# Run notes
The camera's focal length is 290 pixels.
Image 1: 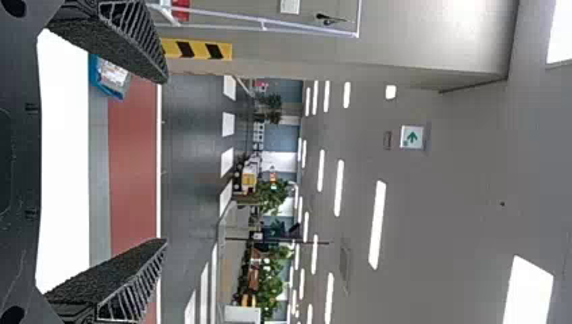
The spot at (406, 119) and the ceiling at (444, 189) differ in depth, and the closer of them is the ceiling at (444, 189).
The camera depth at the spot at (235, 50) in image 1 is 6.3 ft.
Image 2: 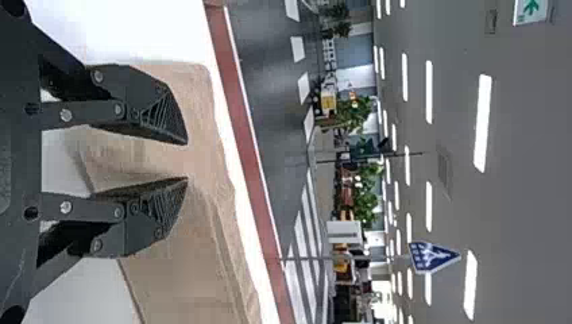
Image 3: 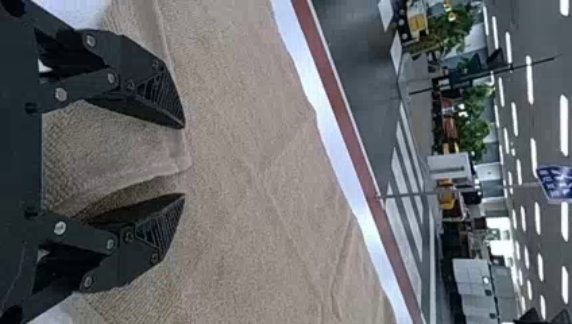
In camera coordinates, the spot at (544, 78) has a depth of 19.7 ft.
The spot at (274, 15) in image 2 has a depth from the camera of 16.1 ft.
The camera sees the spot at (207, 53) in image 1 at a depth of 6.3 ft.
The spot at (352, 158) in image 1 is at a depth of 18.6 ft.
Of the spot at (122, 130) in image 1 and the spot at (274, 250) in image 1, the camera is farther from the spot at (274, 250) in image 1.
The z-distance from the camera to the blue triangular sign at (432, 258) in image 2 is 10.1 ft.
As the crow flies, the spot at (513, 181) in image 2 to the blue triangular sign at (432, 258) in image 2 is 4.0 ft.
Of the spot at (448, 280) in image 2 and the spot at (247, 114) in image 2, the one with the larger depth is the spot at (448, 280) in image 2.
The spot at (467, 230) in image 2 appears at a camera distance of 15.1 ft.
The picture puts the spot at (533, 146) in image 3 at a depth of 24.6 ft.
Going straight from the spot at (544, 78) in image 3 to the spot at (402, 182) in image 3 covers 13.4 ft.
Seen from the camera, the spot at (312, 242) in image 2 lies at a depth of 20.0 ft.
